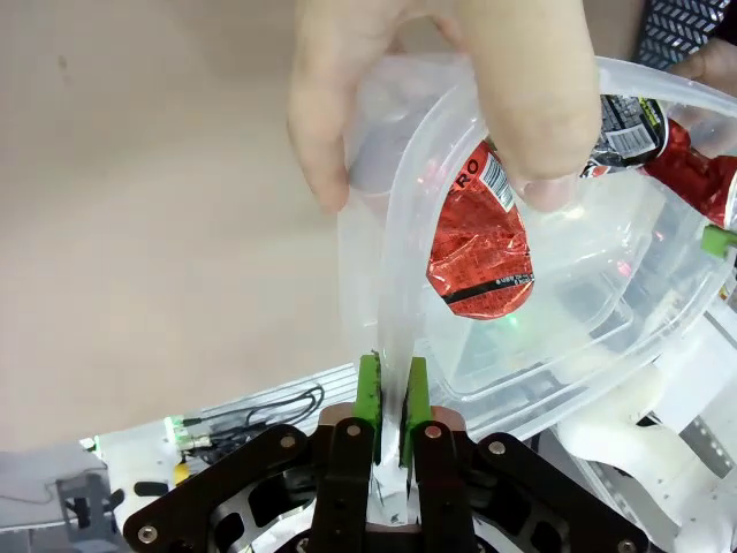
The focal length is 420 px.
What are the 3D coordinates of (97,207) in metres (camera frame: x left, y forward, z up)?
(0.212, 0.275, 0.058)

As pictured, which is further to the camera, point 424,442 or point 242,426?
point 242,426

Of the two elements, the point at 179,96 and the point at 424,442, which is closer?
the point at 424,442

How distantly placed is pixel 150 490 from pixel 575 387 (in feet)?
1.86

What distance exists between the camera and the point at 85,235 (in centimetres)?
28.4

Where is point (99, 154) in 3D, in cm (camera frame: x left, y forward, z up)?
(19.6, 25.0, 9.3)

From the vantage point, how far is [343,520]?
0.251ft

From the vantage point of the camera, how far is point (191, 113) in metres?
0.27

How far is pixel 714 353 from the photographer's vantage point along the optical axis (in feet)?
4.37

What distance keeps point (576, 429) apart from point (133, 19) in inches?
31.86

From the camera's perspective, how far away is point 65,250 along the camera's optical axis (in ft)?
0.93

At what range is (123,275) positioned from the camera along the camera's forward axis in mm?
324

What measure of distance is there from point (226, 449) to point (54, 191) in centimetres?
70.3

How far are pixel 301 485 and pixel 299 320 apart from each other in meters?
0.36

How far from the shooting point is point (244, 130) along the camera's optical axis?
29.2 centimetres

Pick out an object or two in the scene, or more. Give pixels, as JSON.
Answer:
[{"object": "crushed red can", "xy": [478, 230]}]

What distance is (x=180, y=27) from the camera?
0.720 ft

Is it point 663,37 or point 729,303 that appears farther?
point 729,303
